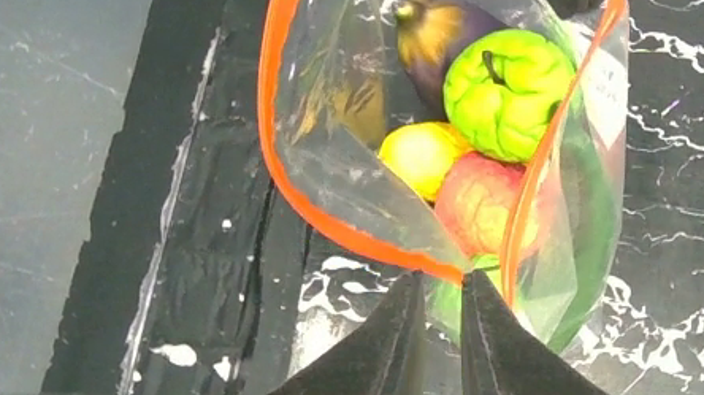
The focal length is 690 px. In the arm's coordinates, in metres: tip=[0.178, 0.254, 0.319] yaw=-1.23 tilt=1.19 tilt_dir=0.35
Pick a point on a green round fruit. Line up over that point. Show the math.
Green round fruit: at (506, 95)
Going straight down, the gripper lands at: (443, 374)
Offset right in the image: about 0.030 m
Offset up in the image: about 0.122 m
Image right, in the arm's axes = (cos(yaw), sin(yaw)) = (cos(-1.23), sin(-1.23)) = (0.334, -0.942)
Image up, in the arm's axes = (-sin(yaw), cos(yaw)) = (0.942, 0.334)
Move = offset right * image right + offset up * image up = 0.030 * (0.334, -0.942) + 0.122 * (0.942, 0.334) = (0.125, 0.012) m
New position = tip + move = (0.178, 0.254) + (0.125, 0.012) = (0.303, 0.266) m
Length of the move = sqrt(0.125^2 + 0.012^2) = 0.126 m
Lined up already (within 0.02 m)? 0.126 >= 0.02, so no
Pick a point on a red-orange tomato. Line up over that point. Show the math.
Red-orange tomato: at (481, 200)
Going straight down, the gripper lands at: (443, 374)
Offset right in the image: about 0.020 m
Offset up in the image: about 0.084 m
Image right, in the arm's axes = (cos(yaw), sin(yaw)) = (cos(-1.23), sin(-1.23)) = (0.334, -0.942)
Image up, in the arm's axes = (-sin(yaw), cos(yaw)) = (0.942, 0.334)
Move = offset right * image right + offset up * image up = 0.020 * (0.334, -0.942) + 0.084 * (0.942, 0.334) = (0.086, 0.009) m
New position = tip + move = (0.178, 0.254) + (0.086, 0.009) = (0.264, 0.263) m
Length of the move = sqrt(0.086^2 + 0.009^2) = 0.086 m
Lined up already (within 0.02 m)? 0.086 >= 0.02, so no
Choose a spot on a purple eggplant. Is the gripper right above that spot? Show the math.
Purple eggplant: at (436, 30)
Going straight down, the gripper lands at: (443, 374)
Offset right in the image: about -0.003 m
Offset up in the image: about 0.165 m
Image right, in the arm's axes = (cos(yaw), sin(yaw)) = (cos(-1.23), sin(-1.23)) = (0.334, -0.942)
Image up, in the arm's axes = (-sin(yaw), cos(yaw)) = (0.942, 0.334)
Move = offset right * image right + offset up * image up = -0.003 * (0.334, -0.942) + 0.165 * (0.942, 0.334) = (0.154, 0.058) m
New position = tip + move = (0.178, 0.254) + (0.154, 0.058) = (0.332, 0.312) m
Length of the move = sqrt(0.154^2 + 0.058^2) = 0.165 m
Lined up (within 0.02 m)? 0.165 >= 0.02, so no
